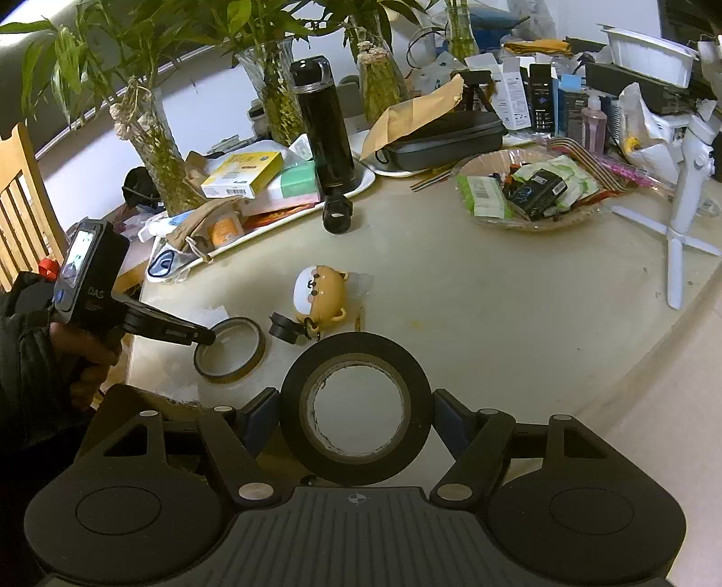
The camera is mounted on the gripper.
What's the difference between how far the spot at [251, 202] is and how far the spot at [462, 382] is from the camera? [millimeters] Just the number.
229
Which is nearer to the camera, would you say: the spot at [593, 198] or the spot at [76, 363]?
spot at [76, 363]
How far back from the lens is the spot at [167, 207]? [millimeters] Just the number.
586
